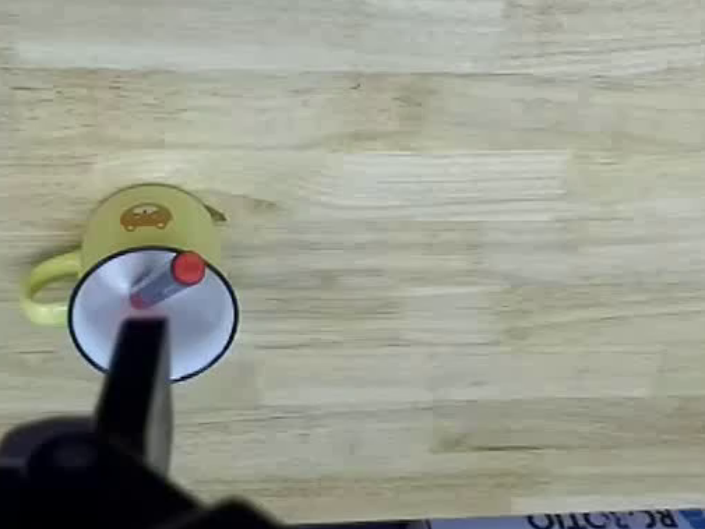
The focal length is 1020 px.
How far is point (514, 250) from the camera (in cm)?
68.6
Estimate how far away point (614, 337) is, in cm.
73.2
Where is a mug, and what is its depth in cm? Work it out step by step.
Position in the image: (197, 332)
Edges: (85, 226), (218, 359)
Size in pixels = sqrt((218 - 85)^2 + (359 - 226)^2) = 188 px
True size ≈ 11.5 cm
Depth = focal length * true size / size in pixels = 1020 * 11.5 / 188 = 62.4 cm
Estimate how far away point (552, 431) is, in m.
0.777
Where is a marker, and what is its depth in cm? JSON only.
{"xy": [169, 279], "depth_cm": 55.6}
